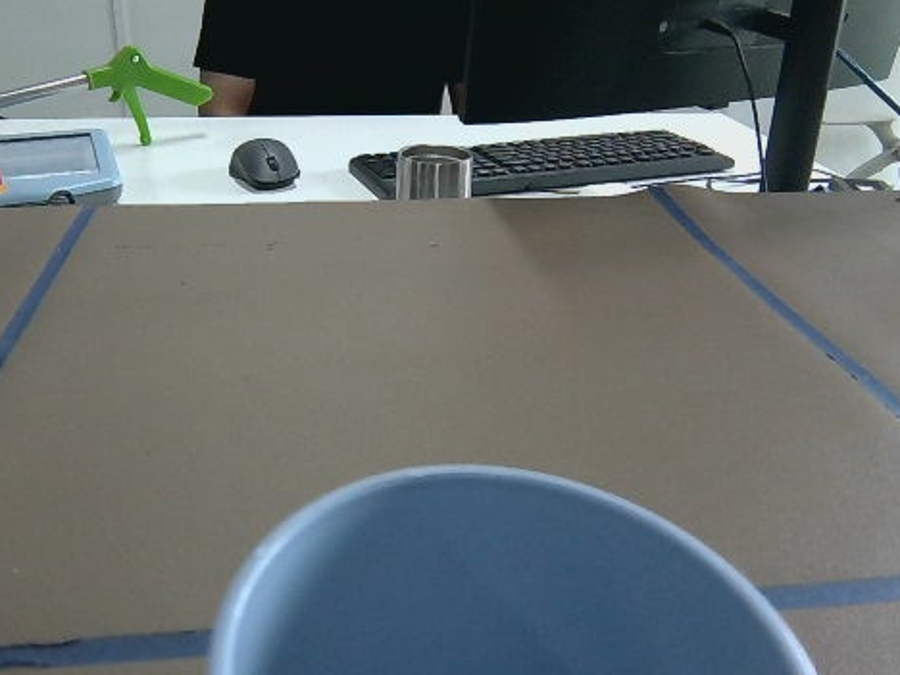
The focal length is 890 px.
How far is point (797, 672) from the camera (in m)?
0.138
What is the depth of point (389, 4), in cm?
140.9
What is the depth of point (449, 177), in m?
0.659
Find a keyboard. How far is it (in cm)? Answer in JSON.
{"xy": [654, 152], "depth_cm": 105.6}
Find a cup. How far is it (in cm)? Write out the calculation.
Location: (431, 172)
Edges: (397, 172), (470, 172)
Apparent size = 470 - 397 = 73 px
Physical size ~ 5.5 cm
Distance = focal length * physical size / apparent size = 890 * 5.5 / 73 = 67.1 cm
